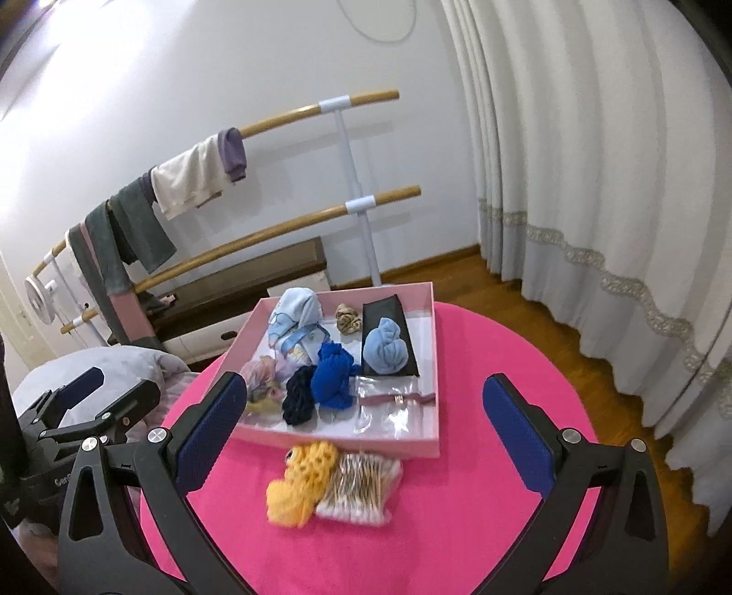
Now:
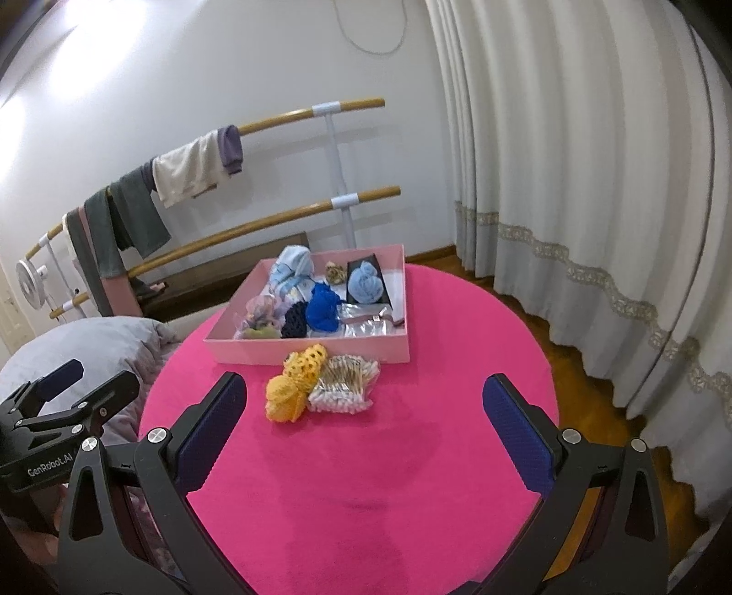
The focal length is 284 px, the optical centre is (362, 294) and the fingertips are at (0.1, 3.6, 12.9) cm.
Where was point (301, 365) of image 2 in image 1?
[305, 472]
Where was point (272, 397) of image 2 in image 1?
[274, 508]
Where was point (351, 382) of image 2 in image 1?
[367, 491]
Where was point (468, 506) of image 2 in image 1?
out of view
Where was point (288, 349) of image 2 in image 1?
[290, 440]
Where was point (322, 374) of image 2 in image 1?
[332, 479]
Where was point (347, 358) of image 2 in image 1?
[362, 459]
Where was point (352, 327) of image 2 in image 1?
[368, 410]
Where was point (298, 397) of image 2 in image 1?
[304, 508]
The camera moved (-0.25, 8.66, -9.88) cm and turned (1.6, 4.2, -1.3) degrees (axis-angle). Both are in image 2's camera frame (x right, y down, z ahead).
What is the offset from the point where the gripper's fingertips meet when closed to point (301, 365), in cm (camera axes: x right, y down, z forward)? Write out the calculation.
Match in image 1: (305, 472)
Lens distortion: too large to triangulate
Depth by eye ≈ 30.3 cm
Right of the camera ≈ -6.8 cm
Down from the camera ≈ 7.8 cm
Offset = (right, down, depth) - fingertips = (-6.8, 7.8, 30.3) - (0.1, 3.6, 12.9) = (-6.9, 4.2, 17.4) cm
Between the fingers? no
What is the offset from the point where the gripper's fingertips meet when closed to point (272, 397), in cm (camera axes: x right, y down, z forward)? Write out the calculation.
Match in image 1: (274, 508)
Lens distortion: too large to triangulate
Depth by eye ≈ 27.8 cm
Right of the camera ≈ -9.6 cm
Down from the camera ≈ 11.0 cm
Offset = (right, down, depth) - fingertips = (-9.6, 11.0, 27.8) - (0.1, 3.6, 12.9) = (-9.7, 7.4, 14.9) cm
Between the fingers? no
